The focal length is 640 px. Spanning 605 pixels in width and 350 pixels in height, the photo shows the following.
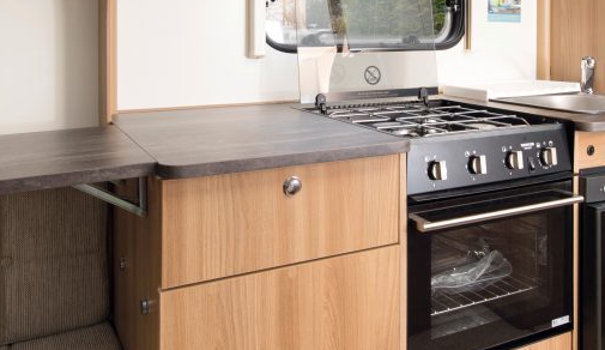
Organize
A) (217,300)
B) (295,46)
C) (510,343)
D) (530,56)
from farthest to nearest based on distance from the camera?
(530,56)
(295,46)
(510,343)
(217,300)

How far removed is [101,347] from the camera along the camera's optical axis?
164 cm

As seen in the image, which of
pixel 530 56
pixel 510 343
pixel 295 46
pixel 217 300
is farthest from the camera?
pixel 530 56

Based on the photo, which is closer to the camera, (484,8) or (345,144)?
(345,144)

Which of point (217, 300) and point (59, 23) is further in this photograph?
point (59, 23)

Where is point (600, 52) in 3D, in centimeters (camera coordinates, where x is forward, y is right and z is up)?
(234, 114, 47)

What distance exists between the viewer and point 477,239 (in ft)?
5.31

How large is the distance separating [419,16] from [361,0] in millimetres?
233

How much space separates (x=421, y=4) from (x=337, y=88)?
483mm

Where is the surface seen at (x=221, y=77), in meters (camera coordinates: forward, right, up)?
(2.02, -0.26, 0.31)

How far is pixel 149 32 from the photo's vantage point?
1901 mm

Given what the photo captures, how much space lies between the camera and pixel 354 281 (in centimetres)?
142

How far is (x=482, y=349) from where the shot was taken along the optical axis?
163 centimetres

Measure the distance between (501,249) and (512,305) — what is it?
6.0 inches

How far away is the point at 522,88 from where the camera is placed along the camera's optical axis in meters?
2.21

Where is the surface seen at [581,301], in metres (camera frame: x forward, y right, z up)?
(1.74, 0.78, -0.35)

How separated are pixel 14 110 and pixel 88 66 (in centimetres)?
23

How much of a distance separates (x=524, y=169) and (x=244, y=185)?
761mm

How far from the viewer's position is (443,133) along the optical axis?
159 centimetres

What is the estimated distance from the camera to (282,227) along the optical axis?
1.33m

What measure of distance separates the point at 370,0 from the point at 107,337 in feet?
4.29

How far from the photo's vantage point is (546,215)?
1.68 m

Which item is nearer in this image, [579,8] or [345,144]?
[345,144]
